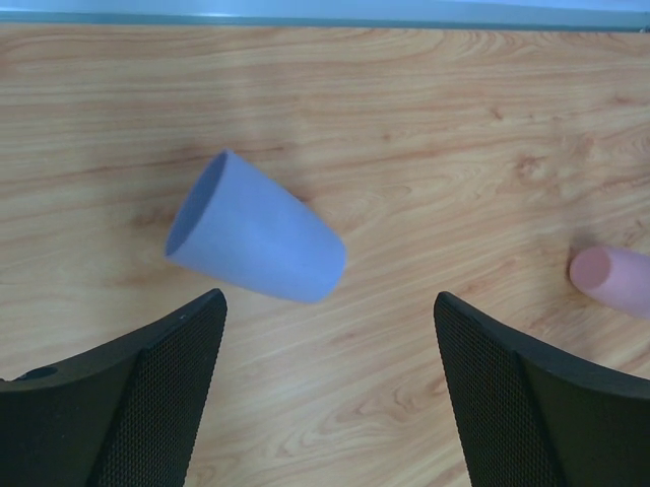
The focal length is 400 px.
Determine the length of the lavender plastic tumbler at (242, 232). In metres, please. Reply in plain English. The longest visible dimension of the lavender plastic tumbler at (242, 232) is 0.115m.
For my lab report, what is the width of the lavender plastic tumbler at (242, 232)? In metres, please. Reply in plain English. The lavender plastic tumbler at (242, 232) has a width of 0.067m.
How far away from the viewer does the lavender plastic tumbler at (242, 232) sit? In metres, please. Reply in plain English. In camera coordinates, the lavender plastic tumbler at (242, 232) has a depth of 0.222m.
